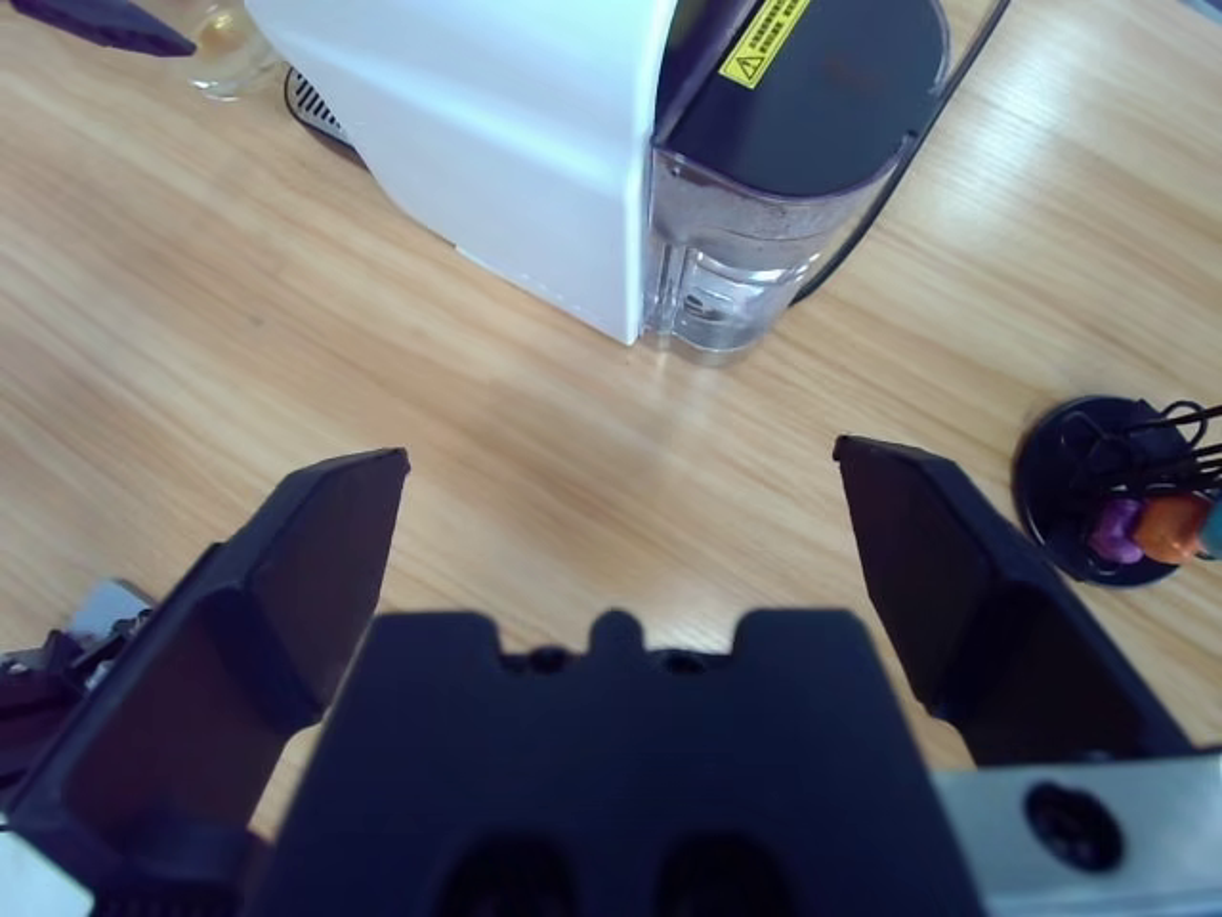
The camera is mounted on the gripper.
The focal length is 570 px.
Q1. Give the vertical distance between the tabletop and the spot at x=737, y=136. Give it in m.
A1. 0.167 m

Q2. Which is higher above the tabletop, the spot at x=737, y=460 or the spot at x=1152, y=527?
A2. the spot at x=1152, y=527

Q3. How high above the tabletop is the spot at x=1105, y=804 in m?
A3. 0.276 m

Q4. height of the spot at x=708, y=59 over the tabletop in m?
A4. 0.168 m

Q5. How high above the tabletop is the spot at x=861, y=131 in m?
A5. 0.166 m

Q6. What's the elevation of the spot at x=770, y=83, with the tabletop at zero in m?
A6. 0.167 m

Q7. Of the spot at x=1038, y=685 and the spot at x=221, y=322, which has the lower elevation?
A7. the spot at x=221, y=322

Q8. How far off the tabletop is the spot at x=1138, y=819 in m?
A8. 0.278 m

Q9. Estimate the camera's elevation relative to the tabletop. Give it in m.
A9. 0.327 m

